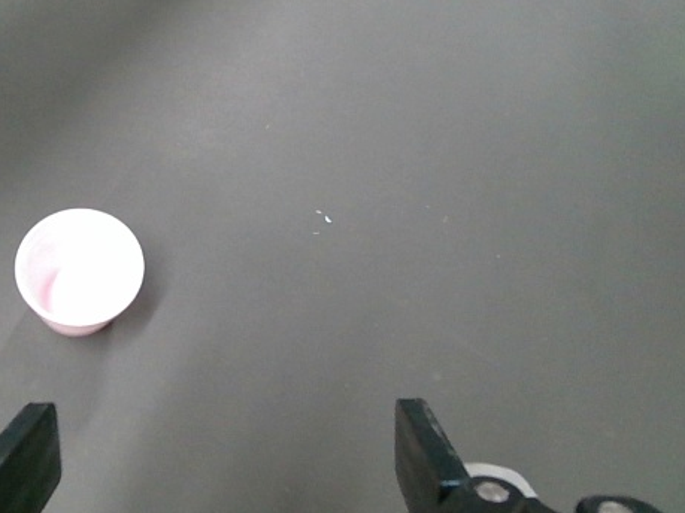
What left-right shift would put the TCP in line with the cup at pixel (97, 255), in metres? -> 0.105 metres left
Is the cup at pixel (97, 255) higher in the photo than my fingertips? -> yes
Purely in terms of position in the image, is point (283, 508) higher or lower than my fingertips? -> lower
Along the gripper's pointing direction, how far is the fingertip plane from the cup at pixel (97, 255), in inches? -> about 9.2 inches
